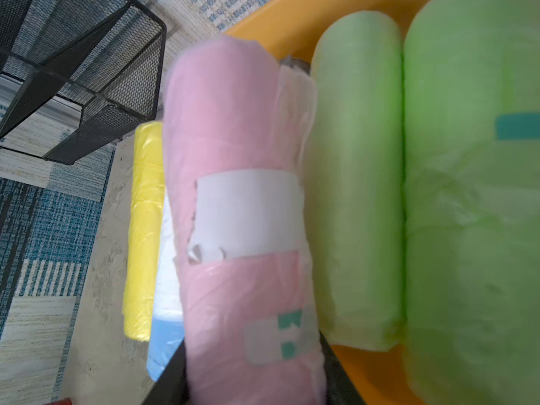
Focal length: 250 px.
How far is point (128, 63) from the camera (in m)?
0.38
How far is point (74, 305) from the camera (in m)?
0.58
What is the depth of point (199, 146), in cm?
7.9
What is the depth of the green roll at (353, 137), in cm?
10.9
